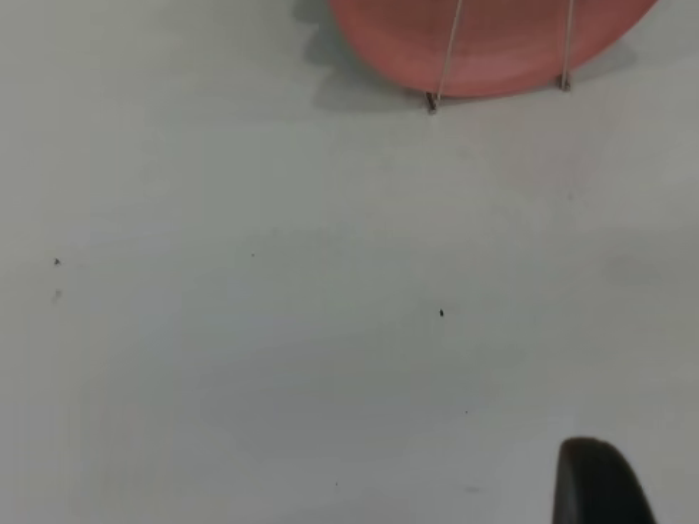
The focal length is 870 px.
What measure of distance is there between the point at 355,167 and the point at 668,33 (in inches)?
8.71

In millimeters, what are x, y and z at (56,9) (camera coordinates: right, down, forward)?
(-193, -167, 598)

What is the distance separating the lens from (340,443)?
426mm

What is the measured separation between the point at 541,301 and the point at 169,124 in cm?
25.0

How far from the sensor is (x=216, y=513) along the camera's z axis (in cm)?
41.2

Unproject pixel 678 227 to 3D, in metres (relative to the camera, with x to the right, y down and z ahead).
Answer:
(0.180, -0.019, 0.478)

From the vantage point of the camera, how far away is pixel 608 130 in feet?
1.705

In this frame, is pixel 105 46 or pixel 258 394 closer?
pixel 258 394

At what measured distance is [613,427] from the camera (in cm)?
41.8

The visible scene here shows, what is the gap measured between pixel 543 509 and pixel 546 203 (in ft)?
0.580

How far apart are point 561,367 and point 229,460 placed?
6.76 inches

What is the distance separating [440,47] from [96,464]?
29.5cm

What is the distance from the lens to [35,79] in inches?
22.39

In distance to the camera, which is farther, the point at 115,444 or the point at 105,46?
the point at 105,46

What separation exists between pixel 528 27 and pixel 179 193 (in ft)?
0.733

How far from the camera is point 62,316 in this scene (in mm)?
482

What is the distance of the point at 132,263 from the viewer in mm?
496

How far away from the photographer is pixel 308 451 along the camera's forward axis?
0.425m

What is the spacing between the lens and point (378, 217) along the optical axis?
0.498m

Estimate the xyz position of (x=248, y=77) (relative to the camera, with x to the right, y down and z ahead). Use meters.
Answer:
(-0.063, -0.115, 0.558)
